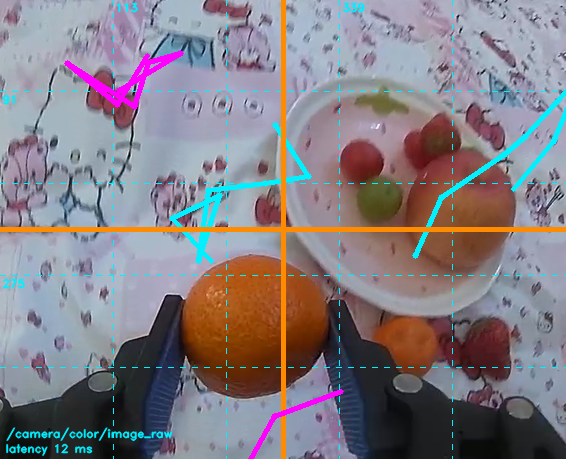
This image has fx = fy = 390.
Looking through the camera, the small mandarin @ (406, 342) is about 216 mm away.
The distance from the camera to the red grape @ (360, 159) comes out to 273 mm.
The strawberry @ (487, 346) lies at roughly 230 mm from the camera.
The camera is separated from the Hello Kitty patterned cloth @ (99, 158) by 240 mm.
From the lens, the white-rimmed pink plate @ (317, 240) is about 242 mm away.
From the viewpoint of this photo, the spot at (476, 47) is 372 mm away.
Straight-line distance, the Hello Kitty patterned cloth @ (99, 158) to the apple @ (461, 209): 239 mm.
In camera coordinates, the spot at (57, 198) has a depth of 226 mm.
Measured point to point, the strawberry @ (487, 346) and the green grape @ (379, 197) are 128 mm apart.
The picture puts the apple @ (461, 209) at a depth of 228 mm.
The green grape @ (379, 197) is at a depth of 262 mm.
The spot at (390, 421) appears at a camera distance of 72 mm.
